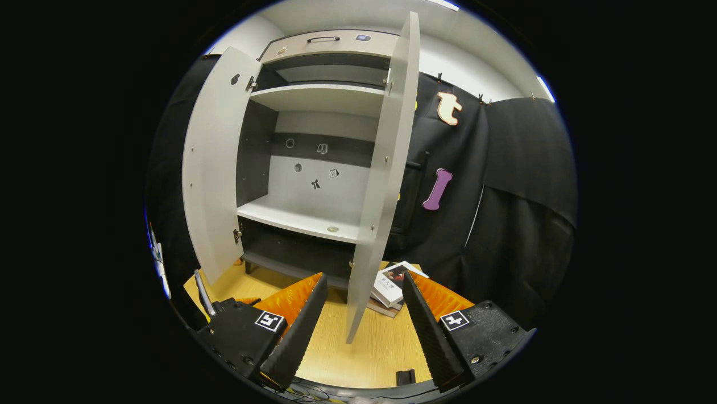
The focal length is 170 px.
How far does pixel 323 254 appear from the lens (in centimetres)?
62.3

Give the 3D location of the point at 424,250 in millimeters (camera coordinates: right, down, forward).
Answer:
(457, 369, 1085)

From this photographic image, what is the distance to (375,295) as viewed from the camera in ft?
1.691

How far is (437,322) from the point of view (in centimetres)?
6.3

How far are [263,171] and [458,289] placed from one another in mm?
1451

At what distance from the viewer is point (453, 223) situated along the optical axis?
3.327ft

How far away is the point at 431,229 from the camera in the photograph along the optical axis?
104.4 centimetres

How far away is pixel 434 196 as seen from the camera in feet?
3.246

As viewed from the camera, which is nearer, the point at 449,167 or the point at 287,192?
the point at 287,192

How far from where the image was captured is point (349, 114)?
549mm

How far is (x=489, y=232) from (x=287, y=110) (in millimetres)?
1303

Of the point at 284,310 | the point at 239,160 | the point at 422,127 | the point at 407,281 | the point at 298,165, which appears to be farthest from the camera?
the point at 422,127

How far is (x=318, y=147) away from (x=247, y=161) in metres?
0.274

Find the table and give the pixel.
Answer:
(366, 354)

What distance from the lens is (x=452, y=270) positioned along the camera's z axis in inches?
42.77

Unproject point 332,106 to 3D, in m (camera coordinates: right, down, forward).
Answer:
(-0.087, -0.362, 0.476)

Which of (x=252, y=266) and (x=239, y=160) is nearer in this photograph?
(x=239, y=160)

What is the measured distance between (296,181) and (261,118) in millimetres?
339
